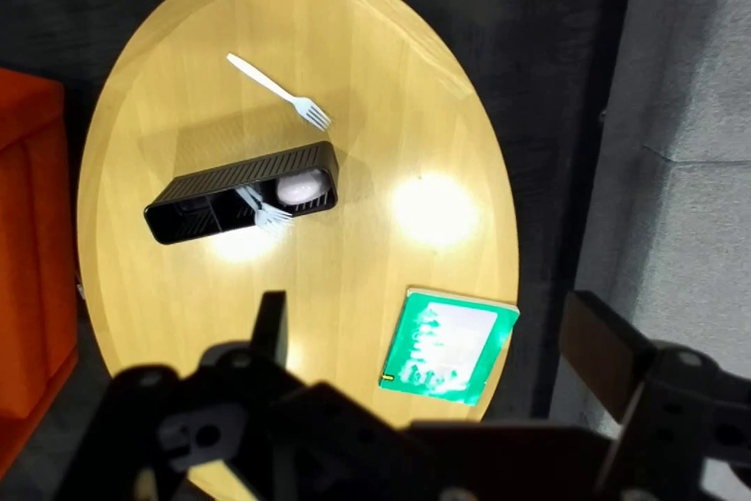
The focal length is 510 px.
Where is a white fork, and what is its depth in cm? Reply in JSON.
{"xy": [309, 110], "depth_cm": 72.4}
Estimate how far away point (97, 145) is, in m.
0.75
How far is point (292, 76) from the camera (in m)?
0.70
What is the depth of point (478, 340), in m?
0.92
